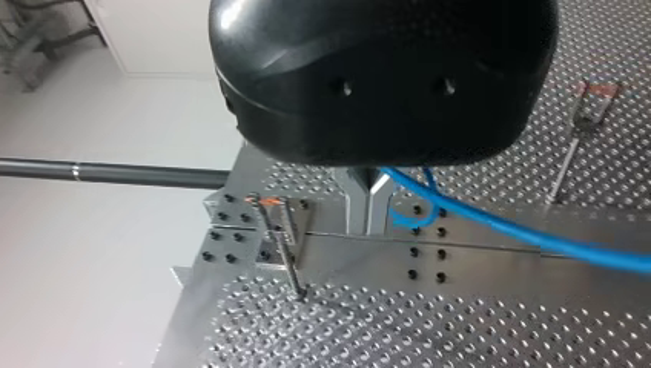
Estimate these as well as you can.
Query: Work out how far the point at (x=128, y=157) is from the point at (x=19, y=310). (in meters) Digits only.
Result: 0.61
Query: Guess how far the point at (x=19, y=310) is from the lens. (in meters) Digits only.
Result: 1.38
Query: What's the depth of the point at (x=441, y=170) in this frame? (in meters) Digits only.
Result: 0.61
